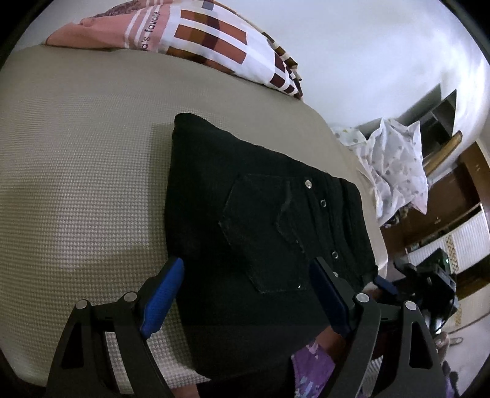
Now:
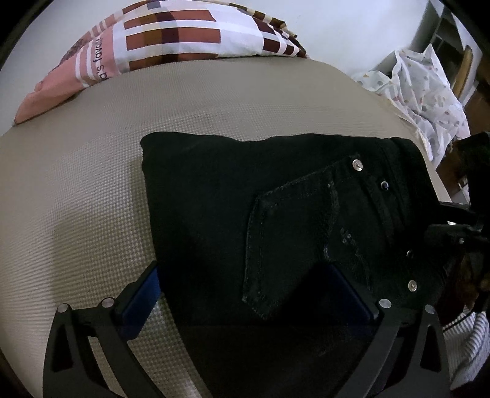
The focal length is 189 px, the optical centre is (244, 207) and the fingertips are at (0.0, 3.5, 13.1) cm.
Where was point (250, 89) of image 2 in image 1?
[249, 111]
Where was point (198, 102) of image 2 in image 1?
[211, 106]
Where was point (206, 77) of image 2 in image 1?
[220, 87]
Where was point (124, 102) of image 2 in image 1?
[156, 79]
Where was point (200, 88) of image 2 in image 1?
[214, 95]
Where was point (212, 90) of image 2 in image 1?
[222, 101]
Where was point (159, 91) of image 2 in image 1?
[184, 83]
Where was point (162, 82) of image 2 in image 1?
[188, 77]
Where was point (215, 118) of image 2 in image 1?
[220, 122]
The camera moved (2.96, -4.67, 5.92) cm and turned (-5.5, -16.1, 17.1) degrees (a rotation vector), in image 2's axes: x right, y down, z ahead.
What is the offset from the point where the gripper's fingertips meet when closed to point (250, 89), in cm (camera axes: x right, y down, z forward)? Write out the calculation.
In image 1: (249, 111)
Lens distortion: too large to triangulate
Depth ≈ 24.2 cm
Right of the camera ≈ 0.9 cm
Down from the camera ≈ -17.5 cm
Offset = (right, down, depth) − fingertips = (0.9, -17.5, 24.2) − (0.0, 3.5, 13.1) = (0.9, -21.0, 11.1) cm
Between the fingers? no
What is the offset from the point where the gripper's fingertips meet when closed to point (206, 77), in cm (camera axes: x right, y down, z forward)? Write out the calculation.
In image 1: (220, 87)
Lens distortion: too large to triangulate
Depth ≈ 24.2 cm
Right of the camera ≈ -5.9 cm
Down from the camera ≈ -20.3 cm
Offset = (right, down, depth) − fingertips = (-5.9, -20.3, 24.2) − (0.0, 3.5, 13.1) = (-5.9, -23.8, 11.1) cm
Between the fingers? no
